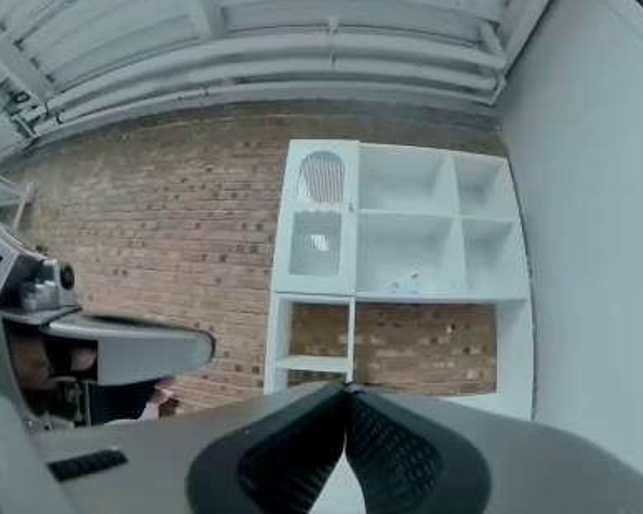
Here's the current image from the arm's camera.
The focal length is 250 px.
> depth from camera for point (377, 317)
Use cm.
It's about 112.5 centimetres away.
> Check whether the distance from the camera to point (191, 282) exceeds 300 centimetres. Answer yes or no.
No.
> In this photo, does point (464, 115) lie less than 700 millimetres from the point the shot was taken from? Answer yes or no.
No.
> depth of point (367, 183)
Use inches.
Roughly 47.4 inches from the viewpoint.
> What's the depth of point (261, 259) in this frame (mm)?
Somewhere near 1240 millimetres.
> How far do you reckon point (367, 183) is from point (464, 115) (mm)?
roughly 952 millimetres
